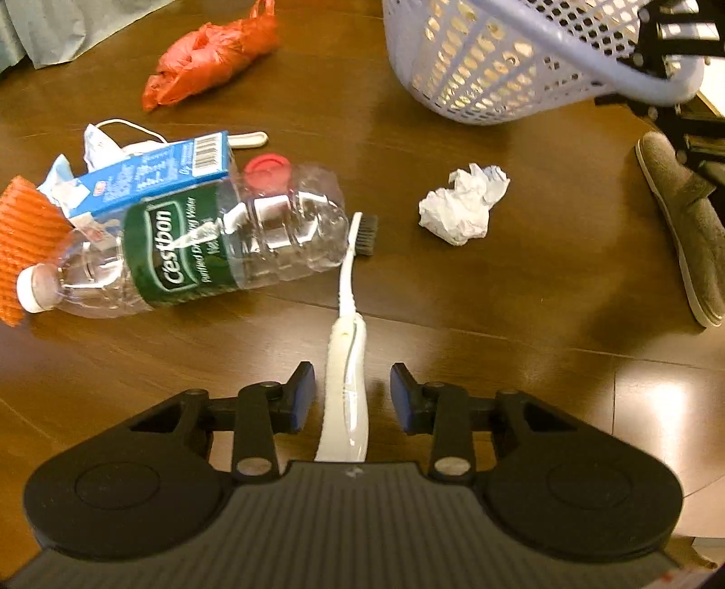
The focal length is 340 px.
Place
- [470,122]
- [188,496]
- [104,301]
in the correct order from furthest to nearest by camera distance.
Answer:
[470,122] → [104,301] → [188,496]

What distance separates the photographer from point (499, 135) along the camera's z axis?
0.27 metres

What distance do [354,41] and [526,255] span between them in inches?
12.25

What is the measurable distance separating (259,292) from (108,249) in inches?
3.77

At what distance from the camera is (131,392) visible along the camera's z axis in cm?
16.6

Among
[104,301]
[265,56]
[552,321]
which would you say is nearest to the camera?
[104,301]

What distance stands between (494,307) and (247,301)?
158 millimetres

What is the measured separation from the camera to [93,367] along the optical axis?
0.548 feet

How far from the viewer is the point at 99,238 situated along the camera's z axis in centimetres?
15.0

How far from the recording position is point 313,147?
241 mm

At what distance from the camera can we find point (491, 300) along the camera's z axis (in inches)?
8.12

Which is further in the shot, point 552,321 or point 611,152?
point 611,152

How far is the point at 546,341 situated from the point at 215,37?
0.38 metres

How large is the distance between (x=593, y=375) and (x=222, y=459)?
0.26m

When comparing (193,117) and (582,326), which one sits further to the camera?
(193,117)

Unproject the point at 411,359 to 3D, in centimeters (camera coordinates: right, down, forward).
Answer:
(3.7, 4.1, 18.9)

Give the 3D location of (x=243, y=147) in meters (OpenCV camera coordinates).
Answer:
(-0.082, -0.112, 0.234)

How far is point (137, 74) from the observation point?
278 millimetres

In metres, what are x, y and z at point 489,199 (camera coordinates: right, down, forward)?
(0.095, -0.061, 0.205)

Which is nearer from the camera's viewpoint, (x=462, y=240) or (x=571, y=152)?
(x=462, y=240)

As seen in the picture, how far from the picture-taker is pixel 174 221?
0.465 feet

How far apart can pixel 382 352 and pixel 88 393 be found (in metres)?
0.20

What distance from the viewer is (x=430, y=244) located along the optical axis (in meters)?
0.22
